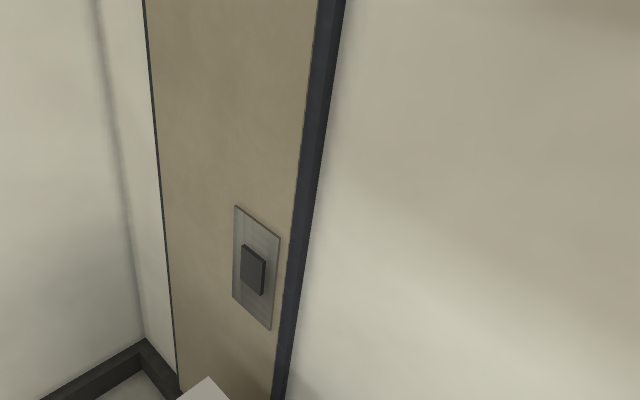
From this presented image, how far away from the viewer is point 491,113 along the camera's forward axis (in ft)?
1.65

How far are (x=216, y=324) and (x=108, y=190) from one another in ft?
1.85

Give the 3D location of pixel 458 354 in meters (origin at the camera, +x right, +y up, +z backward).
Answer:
(0.216, -0.241, -0.667)

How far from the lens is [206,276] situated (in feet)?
3.73

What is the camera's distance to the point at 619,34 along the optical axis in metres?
0.40

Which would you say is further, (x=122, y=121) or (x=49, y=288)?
(x=49, y=288)

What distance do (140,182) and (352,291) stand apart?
31.89 inches

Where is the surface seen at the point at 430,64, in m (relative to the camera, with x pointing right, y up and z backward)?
(0.138, 0.169, -0.534)

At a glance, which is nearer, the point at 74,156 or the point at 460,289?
the point at 460,289

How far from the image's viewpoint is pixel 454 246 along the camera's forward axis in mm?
603

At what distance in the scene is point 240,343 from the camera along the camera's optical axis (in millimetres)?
1138

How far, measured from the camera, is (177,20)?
825mm

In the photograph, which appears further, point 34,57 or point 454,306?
point 34,57

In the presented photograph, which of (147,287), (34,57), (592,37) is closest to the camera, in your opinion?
(592,37)

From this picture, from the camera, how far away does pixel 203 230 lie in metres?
1.06

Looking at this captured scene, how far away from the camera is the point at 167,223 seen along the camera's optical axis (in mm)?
1192

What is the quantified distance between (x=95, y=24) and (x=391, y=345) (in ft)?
3.50

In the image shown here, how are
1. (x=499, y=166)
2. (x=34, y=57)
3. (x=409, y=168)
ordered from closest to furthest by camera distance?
(x=499, y=166) → (x=409, y=168) → (x=34, y=57)

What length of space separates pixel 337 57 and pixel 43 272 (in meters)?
1.21

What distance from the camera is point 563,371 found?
555 mm

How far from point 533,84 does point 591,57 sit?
0.06 m

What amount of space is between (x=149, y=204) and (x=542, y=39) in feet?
3.77

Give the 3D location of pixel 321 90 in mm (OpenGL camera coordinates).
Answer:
(2, 164, -641)
